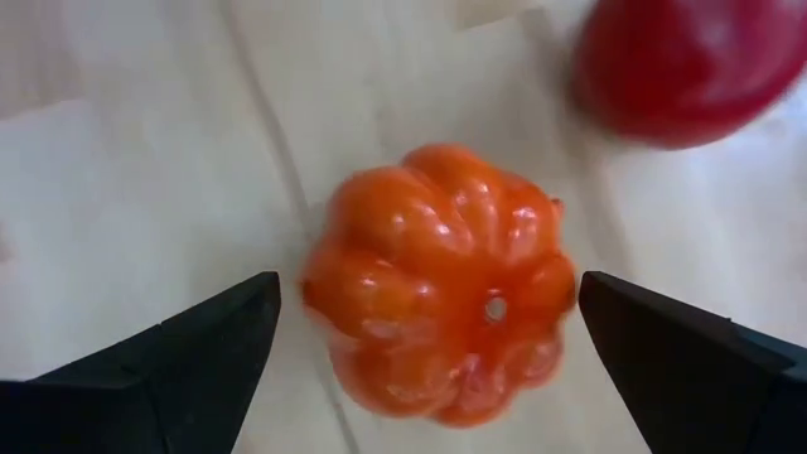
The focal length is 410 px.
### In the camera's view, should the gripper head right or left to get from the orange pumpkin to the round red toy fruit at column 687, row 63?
Right.

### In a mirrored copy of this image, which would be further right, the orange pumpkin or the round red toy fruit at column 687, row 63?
The orange pumpkin.

